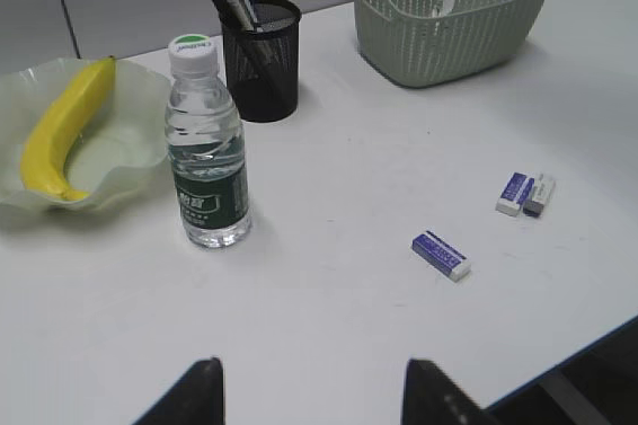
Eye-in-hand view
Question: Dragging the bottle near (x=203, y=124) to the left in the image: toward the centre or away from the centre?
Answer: away from the centre

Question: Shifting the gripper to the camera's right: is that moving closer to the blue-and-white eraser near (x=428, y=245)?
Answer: yes

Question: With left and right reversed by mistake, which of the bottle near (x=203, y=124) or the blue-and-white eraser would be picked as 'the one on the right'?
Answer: the bottle

